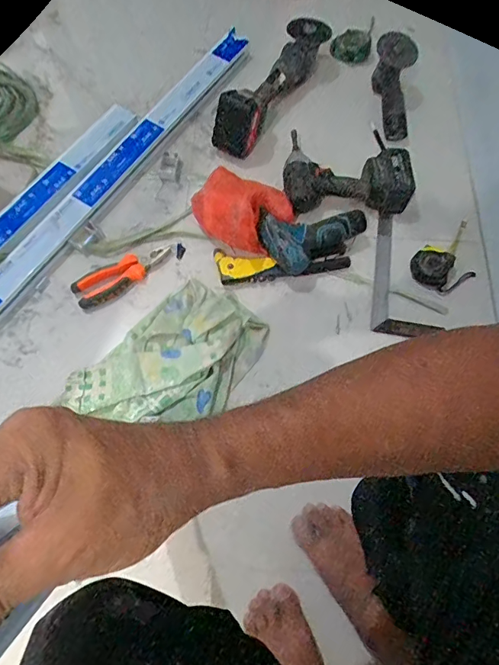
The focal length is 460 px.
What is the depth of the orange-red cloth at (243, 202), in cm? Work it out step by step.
Opposite edges: (207, 177), (294, 223)
Actual span parallel to the image plane ≈ 18.7 cm
Apparent span = √((294 - 207)² + (223 - 177)²) = 98 px
Depth = focal length · actual span / apparent span = 460 · 18.7 / 98 = 87.8 cm
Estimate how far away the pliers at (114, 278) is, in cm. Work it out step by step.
Opposite edges: (75, 295), (171, 247)
Actual span parallel to the image plane ≈ 20.6 cm
Apparent span = √((171 - 75)² + (295 - 247)²) = 107 px
Depth = focal length · actual span / apparent span = 460 · 20.6 / 107 = 88.6 cm
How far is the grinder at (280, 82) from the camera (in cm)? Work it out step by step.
Opposite edges: (317, 19), (217, 149)
Actual span parallel to the image plane ≈ 35.0 cm
Apparent span = √((317 - 217)² + (149 - 19)²) = 164 px
Depth = focal length · actual span / apparent span = 460 · 35.0 / 164 = 98.2 cm
